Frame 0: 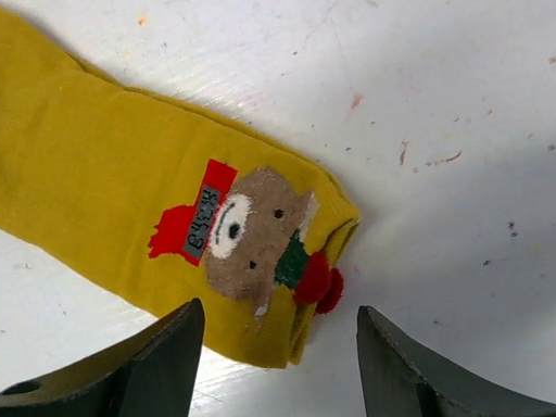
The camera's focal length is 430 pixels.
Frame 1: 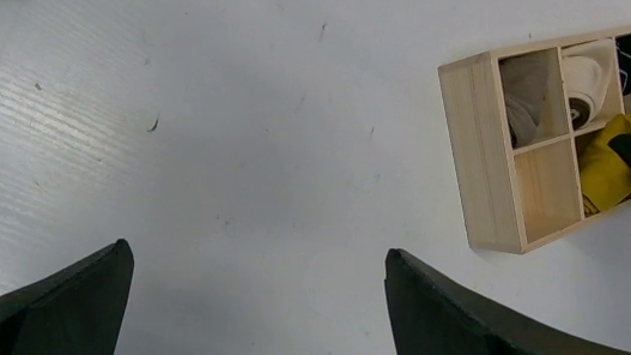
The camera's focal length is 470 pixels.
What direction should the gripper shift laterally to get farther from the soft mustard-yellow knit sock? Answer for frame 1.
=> left
